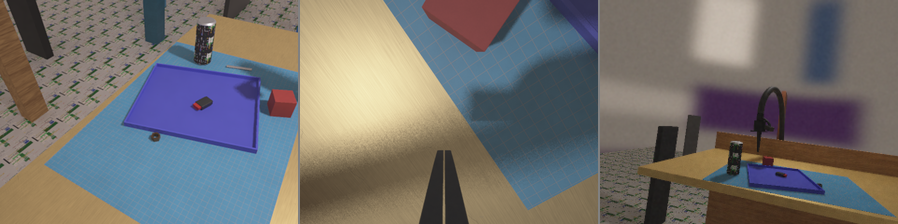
[request] Distance from camera: which is greater, the cube at column 470, row 19 or the point at column 335, row 39? Format: JSON
[reply] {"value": "point at column 335, row 39"}
[request] Work out how far the point at column 585, row 108 is from the camera's viewpoint. Use m. Format: JSON
[reply] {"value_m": 0.194}
[request] In terms of distance to the camera, which is greater: the point at column 304, row 58 or the point at column 557, row 209? Format: JSON
[reply] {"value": "point at column 557, row 209"}
[request] What's the range from the camera to the point at column 582, row 80 in m? Format: JSON
[reply] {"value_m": 0.187}
[request] For this image, is the point at column 520, row 62 less than 0.3 m away from the camera? Format: JSON
[reply] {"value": true}
[request] Roughly how far is the cube at column 470, row 19 from the point at column 582, row 80 in the actual scene in m? Format: JSON
[reply] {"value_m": 0.120}
[request] Check whether the distance from the camera to the point at column 559, row 135 is below 0.08 m. Format: JSON
[reply] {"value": false}
